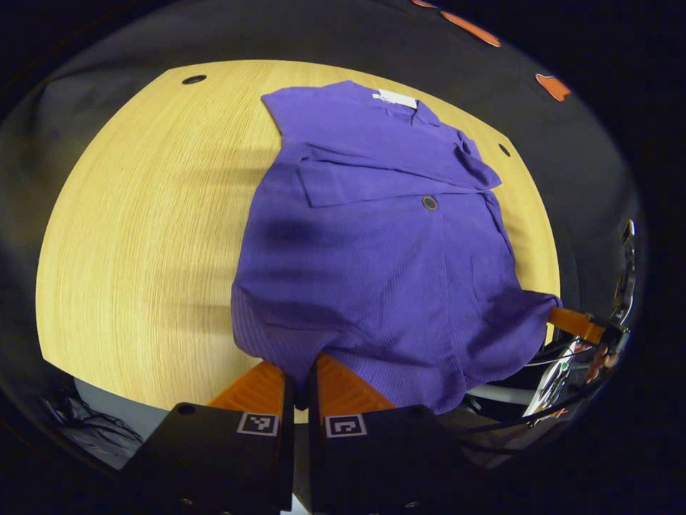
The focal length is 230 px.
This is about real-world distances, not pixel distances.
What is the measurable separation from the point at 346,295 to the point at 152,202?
0.861 feet

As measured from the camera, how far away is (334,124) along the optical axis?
0.30m

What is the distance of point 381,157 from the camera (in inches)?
12.14

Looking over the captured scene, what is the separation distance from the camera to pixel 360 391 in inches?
3.65

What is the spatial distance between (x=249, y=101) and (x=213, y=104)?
0.06 meters

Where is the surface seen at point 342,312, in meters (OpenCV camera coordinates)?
(0.001, 0.063, 0.227)

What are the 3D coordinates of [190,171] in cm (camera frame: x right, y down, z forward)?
(-18.6, -12.7, 22.2)

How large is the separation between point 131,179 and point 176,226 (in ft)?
0.41

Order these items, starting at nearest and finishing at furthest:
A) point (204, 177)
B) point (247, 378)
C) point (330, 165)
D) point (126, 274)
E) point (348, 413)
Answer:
1. point (348, 413)
2. point (247, 378)
3. point (126, 274)
4. point (204, 177)
5. point (330, 165)

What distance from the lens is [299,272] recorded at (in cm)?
22.8

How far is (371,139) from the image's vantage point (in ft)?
1.04

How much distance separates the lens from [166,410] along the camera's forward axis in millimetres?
148

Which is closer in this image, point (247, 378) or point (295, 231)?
point (247, 378)

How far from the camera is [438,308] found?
0.27m

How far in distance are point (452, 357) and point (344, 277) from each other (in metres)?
0.19

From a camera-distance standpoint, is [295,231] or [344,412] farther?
[295,231]

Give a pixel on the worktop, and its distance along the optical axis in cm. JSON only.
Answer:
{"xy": [131, 236], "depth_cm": 18.0}

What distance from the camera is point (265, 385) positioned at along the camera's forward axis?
3.65 inches
